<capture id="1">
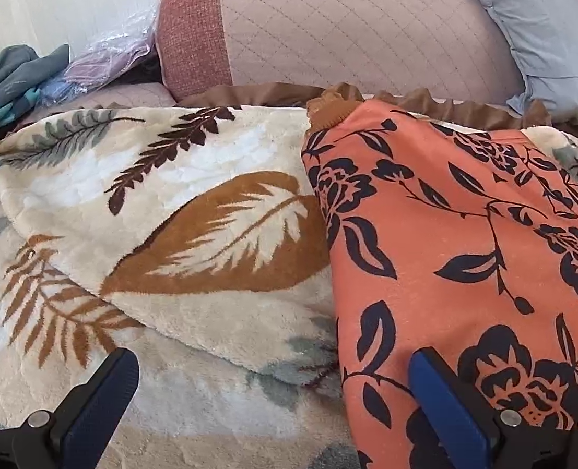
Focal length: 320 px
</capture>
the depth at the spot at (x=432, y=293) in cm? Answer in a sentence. The depth is 11.8cm.
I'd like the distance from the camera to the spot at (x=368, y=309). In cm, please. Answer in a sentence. Its depth is about 12.3cm.
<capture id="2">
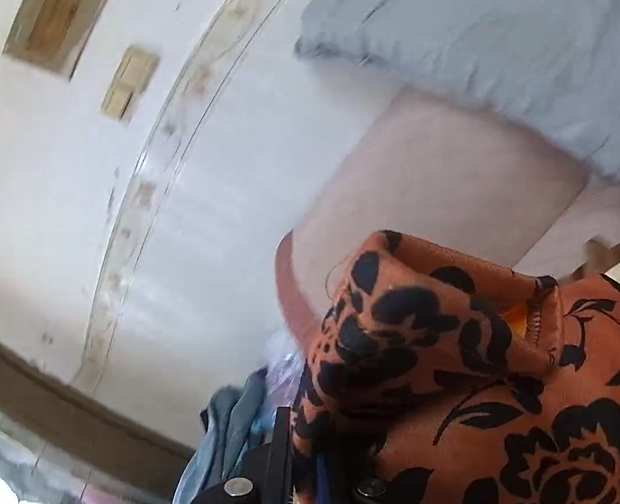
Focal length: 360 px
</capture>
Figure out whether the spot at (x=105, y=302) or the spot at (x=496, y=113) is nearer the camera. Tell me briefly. The spot at (x=496, y=113), by the look of it.
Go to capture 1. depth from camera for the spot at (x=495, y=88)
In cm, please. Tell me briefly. Looks like 41.1cm.
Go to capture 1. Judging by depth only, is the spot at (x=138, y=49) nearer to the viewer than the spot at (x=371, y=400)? No
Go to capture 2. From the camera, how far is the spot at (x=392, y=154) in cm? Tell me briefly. About 53.2cm.
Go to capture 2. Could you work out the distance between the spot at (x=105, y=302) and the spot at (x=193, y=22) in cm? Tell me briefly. approx 79.3cm
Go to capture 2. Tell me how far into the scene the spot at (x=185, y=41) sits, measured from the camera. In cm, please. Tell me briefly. 63.6cm or so.
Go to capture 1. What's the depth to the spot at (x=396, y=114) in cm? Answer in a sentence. The camera is 20.6cm from the spot at (x=396, y=114).
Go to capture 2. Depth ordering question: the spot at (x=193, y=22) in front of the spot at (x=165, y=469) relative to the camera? Yes
